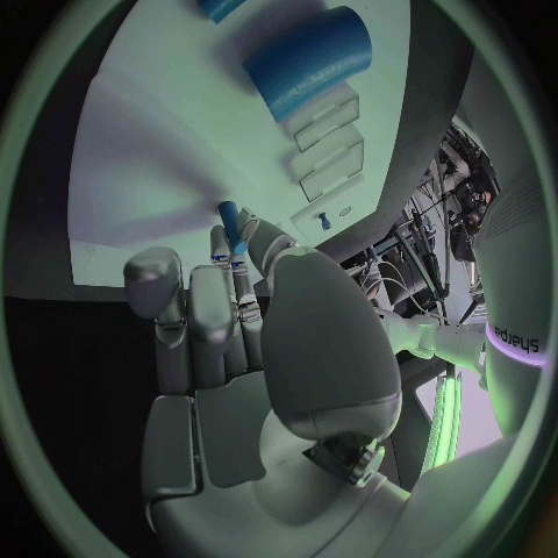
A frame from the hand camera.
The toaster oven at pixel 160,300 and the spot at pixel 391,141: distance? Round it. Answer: Not in frame
Give the 3D distance separating the spot at pixel 262,105 and the spot at pixel 356,271. Round it. Answer: 188 cm
In this image, is the peg at pixel 228,220 over 5 cm away from the camera? Reply YES or NO. Answer: YES
